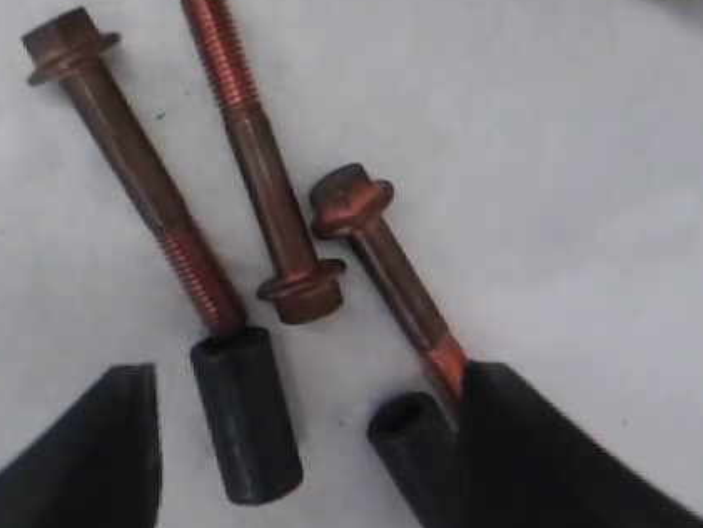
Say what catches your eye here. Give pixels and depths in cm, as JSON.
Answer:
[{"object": "short black sleeve", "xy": [246, 415], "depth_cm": 17.3}]

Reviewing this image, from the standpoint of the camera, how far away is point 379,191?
0.575 feet

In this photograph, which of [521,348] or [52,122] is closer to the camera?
[52,122]

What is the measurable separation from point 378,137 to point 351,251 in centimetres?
2.7

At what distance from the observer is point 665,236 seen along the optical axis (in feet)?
0.716

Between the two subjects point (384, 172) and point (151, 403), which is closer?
point (151, 403)

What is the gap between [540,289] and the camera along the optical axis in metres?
0.209

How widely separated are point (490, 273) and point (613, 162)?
0.042 m

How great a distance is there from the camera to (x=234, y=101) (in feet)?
0.555

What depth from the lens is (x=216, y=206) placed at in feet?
0.594

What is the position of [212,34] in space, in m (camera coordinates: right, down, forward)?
(-0.028, -0.047, 0.166)

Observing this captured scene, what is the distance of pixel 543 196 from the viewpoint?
20.6cm

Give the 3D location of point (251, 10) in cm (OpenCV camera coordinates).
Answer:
(-2.2, -5.5, 17.6)

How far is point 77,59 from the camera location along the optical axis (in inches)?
6.01

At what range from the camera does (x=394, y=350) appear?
200mm

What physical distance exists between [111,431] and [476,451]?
48 mm

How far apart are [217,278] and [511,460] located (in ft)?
0.298

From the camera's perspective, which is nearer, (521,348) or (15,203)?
(15,203)
